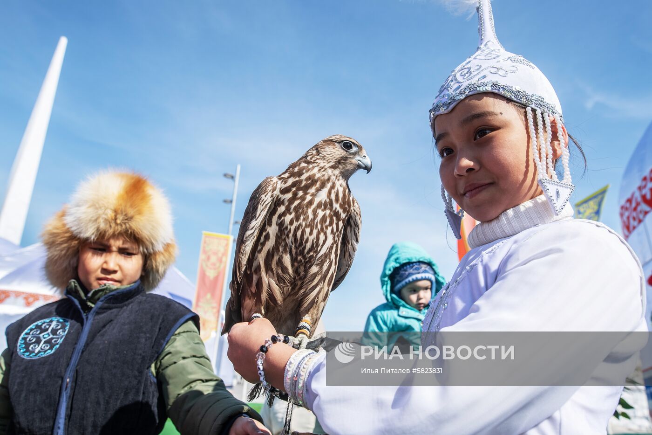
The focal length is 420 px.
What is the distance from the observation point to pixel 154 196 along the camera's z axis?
2.97 metres

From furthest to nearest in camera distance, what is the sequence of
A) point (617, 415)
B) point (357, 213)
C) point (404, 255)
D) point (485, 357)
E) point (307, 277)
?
point (404, 255)
point (617, 415)
point (357, 213)
point (307, 277)
point (485, 357)

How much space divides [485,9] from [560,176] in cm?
86

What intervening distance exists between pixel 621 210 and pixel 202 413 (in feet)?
47.3

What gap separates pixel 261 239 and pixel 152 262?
1093 mm

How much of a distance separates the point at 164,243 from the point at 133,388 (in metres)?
1.01

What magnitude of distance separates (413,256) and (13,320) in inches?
221

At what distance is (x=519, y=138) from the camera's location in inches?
48.6

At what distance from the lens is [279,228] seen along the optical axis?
2.09 metres

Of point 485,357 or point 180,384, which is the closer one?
point 485,357

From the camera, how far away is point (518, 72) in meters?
1.36

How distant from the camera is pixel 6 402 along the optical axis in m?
2.29

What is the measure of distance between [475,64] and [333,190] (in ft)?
3.42

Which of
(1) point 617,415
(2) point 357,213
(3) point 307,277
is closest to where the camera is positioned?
(3) point 307,277

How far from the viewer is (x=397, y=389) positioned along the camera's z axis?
0.88m

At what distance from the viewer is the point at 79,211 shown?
2.67 m

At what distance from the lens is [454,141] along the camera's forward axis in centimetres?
132

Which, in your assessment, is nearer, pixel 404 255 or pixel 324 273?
pixel 324 273

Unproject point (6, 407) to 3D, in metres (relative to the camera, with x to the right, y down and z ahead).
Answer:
(-1.75, 1.04, 2.28)

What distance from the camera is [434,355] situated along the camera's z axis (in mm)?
939

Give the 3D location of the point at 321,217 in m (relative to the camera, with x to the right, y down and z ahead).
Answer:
(-0.02, 0.00, 2.10)

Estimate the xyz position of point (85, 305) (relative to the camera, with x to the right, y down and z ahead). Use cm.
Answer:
(-143, 52, 247)

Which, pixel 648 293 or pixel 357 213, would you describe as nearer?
pixel 357 213
